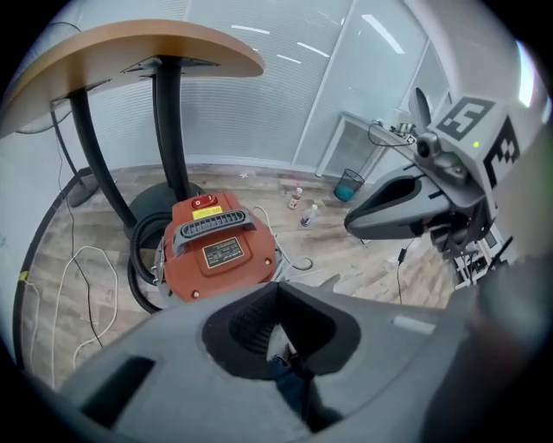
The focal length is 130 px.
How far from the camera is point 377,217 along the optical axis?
105 millimetres

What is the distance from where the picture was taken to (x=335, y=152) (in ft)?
4.361

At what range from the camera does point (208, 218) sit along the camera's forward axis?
19.0 centimetres

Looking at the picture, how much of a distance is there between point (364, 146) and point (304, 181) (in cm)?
94.0

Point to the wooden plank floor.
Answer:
(78,294)

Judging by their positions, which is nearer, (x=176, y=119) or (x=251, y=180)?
(x=176, y=119)

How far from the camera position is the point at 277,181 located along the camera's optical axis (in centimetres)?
117.8

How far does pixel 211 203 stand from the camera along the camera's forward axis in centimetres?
26.7

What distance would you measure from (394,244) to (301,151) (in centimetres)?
136.6

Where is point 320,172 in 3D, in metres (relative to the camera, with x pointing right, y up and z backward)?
(0.529, 0.536, -1.446)

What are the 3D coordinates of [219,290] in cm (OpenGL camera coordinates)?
(-7.7, -10.0, -15.8)

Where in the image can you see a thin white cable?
[82,248]

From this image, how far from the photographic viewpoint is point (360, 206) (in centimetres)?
13.6

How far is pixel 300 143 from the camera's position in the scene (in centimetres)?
117.6

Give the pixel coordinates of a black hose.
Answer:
(139, 269)

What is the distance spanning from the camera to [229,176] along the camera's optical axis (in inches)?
41.44

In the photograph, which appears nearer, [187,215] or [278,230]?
[187,215]

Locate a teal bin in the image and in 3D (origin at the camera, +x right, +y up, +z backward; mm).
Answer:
(351,182), at (728, 339, -1139)

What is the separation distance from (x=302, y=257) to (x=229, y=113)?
118.9 cm

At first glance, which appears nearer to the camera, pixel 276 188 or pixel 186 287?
pixel 186 287

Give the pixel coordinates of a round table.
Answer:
(130,52)

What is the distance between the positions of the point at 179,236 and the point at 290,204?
0.837m
